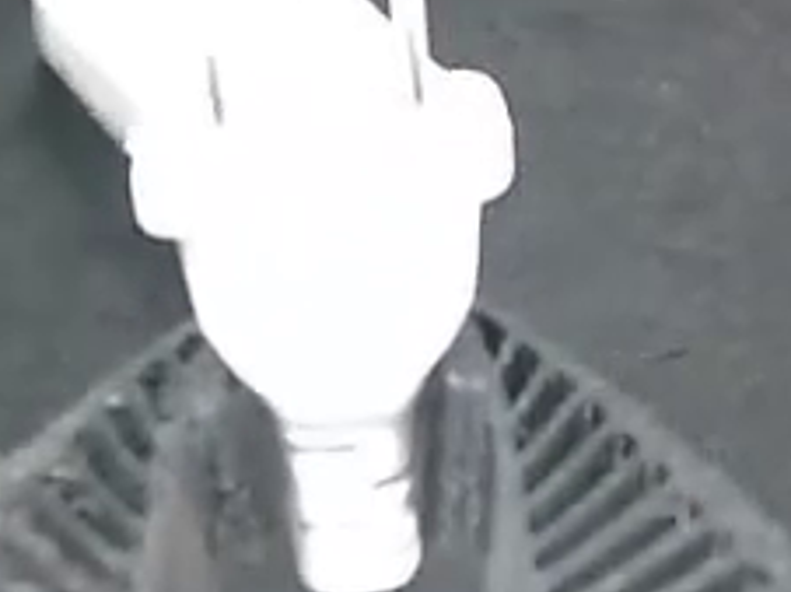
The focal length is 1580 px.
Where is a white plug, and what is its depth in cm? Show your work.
Position in the image: (320, 169)
Edge pixels: (182, 269), (505, 109)
Size in pixels = sqrt((505 - 182)^2 + (269 - 109)^2) = 360 px
Real size ≈ 2.6 cm
Depth = focal length * real size / size in pixels = 1580 * 2.6 / 360 = 11.4 cm
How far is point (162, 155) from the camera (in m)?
0.116
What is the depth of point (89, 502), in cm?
9.9
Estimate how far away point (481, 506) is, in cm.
10.8
